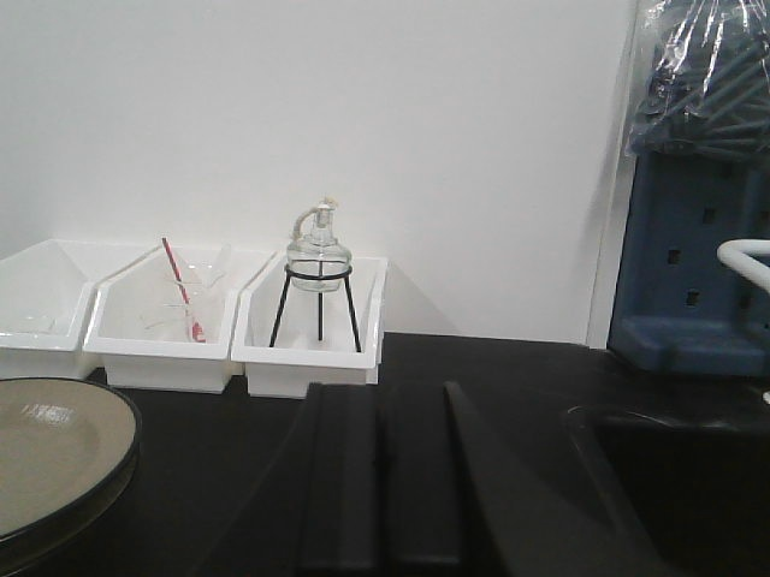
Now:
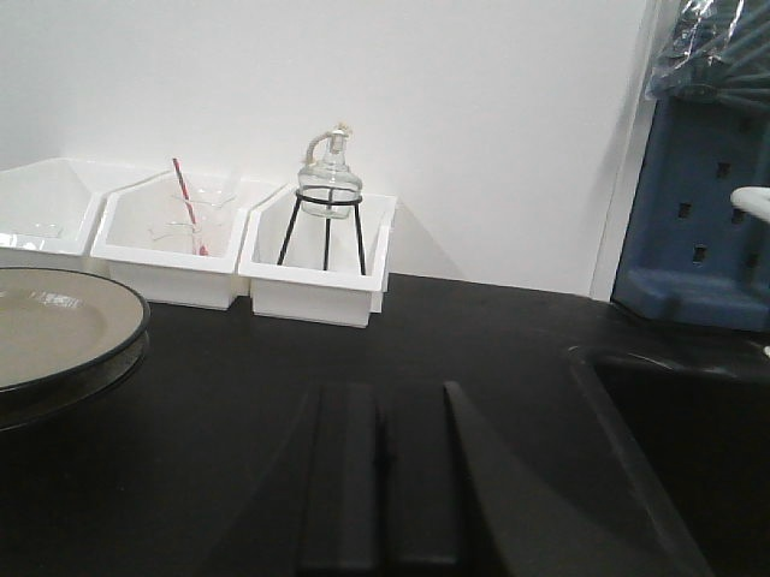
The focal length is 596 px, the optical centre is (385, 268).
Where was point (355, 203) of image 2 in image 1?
[345, 275]
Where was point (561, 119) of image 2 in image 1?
[544, 174]
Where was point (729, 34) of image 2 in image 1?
[704, 89]
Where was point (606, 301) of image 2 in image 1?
[603, 348]
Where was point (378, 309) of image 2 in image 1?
[374, 380]
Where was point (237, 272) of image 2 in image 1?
[230, 358]
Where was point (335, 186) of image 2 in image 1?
[324, 260]
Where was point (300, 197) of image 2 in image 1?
[290, 273]
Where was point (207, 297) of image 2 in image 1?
[202, 382]
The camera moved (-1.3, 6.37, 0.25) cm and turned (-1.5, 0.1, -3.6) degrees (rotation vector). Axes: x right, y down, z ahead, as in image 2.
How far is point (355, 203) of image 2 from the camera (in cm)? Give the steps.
In image 1: (345, 275)
Lens distortion: small
Without the rotation = (345, 275) rotated by (1.5, -0.1, 3.6) degrees = (344, 257)
Parallax in y = 257 - 203 = 54 px
Pixels from centre = 257 - 268 = -11 px
Depth = (focal length × move down - pixels from centre × move ahead) / parallax = (596 × 6.37 - (-11) × 0.25) / 54 = (3796.52 - (-2.75)) / 54 = 3799.27 / 54 = 70.4 cm
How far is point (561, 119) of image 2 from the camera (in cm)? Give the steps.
In image 1: (544, 174)
Lens distortion: small
Without the rotation = (544, 174) rotated by (1.5, -0.1, 3.6) degrees = (550, 168)
Parallax in y = 168 - 119 = 49 px
Pixels from centre = 168 - 268 = -100 px
Depth = (focal length × move down - pixels from centre × move ahead) / parallax = (596 × 6.37 - (-100) × 0.25) / 49 = (3796.52 - (-25)) / 49 = 3821.52 / 49 = 78.0 cm
